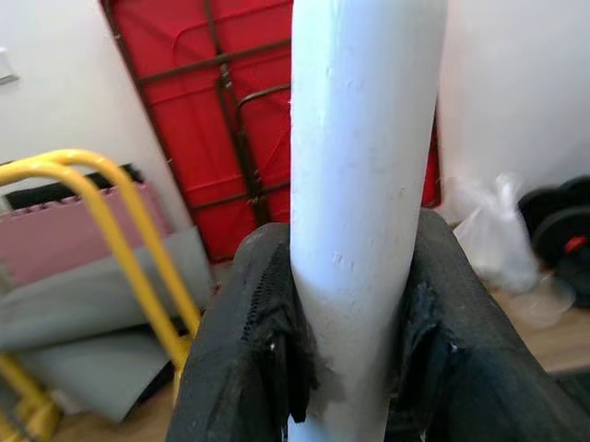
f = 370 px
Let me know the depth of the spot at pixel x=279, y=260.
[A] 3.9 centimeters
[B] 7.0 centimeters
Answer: [B] 7.0 centimeters
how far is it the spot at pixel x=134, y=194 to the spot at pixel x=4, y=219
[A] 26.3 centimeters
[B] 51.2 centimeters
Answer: [B] 51.2 centimeters
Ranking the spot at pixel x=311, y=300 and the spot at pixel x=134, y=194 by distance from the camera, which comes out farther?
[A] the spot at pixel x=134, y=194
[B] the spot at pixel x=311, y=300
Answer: [A] the spot at pixel x=134, y=194
